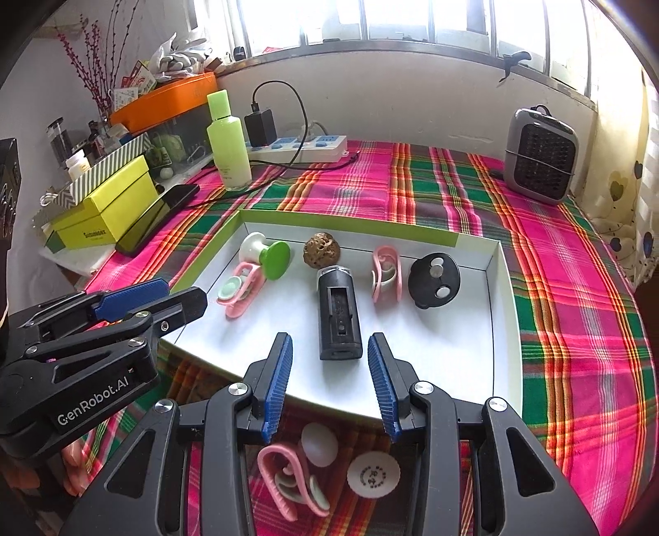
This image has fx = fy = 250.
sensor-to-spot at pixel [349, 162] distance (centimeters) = 37
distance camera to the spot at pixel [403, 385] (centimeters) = 8
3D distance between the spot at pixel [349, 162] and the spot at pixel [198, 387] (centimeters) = 36
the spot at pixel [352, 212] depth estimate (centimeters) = 27
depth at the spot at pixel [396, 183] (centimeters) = 32
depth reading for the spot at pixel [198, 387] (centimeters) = 15
